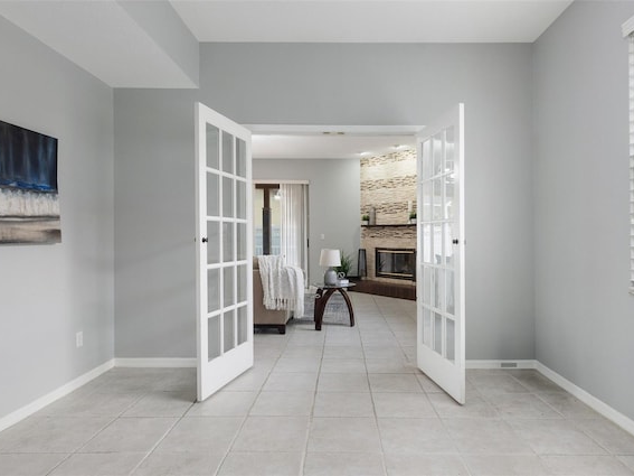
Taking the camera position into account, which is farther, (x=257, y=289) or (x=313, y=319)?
(x=313, y=319)

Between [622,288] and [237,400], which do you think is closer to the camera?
[622,288]

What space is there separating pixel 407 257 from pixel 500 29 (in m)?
5.08

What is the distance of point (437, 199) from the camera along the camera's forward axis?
317 centimetres

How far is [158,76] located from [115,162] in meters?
0.85

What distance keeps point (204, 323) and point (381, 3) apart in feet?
8.60

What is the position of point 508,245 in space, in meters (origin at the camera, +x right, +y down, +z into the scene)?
(1.64, 0.07, 3.49)

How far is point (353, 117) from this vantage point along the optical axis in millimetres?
3573

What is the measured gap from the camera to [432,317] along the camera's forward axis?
3.25m

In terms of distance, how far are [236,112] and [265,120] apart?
27 centimetres

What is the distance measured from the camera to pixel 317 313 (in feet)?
16.7

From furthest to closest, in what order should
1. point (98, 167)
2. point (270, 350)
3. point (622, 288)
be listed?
point (270, 350), point (98, 167), point (622, 288)

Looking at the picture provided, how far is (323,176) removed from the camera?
29.1 ft

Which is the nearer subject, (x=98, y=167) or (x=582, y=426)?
(x=582, y=426)

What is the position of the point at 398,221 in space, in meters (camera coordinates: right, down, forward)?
(1.63, -0.33, 8.14)

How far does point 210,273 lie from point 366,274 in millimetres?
5918

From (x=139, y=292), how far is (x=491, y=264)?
3.07 meters

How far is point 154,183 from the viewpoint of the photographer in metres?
3.62

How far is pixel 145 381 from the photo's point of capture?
3.27 meters

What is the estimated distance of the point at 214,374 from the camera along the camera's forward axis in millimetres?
3000

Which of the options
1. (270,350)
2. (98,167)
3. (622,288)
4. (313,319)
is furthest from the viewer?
(313,319)

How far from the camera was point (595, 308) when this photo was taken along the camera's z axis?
8.70ft

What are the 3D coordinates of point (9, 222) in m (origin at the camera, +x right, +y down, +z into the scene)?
(-1.84, -0.09, 2.49)
